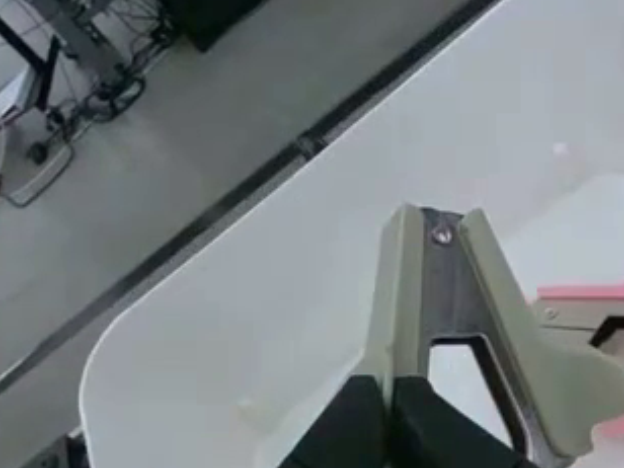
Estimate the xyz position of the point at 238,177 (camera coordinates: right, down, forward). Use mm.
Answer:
(-217, -164, 1971)

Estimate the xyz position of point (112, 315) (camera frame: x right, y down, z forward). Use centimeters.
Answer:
(-56.8, 23.3, 187.5)

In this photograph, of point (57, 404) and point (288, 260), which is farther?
point (57, 404)

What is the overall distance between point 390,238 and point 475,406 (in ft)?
0.339

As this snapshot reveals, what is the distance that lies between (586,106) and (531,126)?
0.018 m

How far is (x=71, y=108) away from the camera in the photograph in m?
2.845

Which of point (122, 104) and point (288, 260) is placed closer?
point (288, 260)

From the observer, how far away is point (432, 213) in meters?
0.127

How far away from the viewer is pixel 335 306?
220 mm

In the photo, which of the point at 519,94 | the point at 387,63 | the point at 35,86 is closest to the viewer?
the point at 519,94

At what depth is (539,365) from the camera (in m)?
0.115

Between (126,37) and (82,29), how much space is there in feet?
0.864

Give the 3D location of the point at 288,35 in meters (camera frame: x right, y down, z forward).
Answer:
(-0.079, -0.683, 2.345)

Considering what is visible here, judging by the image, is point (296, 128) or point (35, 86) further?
point (35, 86)

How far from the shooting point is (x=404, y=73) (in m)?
1.844

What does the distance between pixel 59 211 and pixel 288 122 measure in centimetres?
99.3

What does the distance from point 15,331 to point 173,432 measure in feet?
6.965

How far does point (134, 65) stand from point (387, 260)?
113.54 inches

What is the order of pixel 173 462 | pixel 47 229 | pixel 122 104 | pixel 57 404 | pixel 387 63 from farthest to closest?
pixel 122 104 > pixel 47 229 > pixel 387 63 > pixel 57 404 > pixel 173 462

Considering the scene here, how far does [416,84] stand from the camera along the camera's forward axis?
19.6 cm

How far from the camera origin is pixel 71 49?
2.706 meters

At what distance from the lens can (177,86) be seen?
2.562 meters

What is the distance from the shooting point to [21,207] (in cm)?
263.1
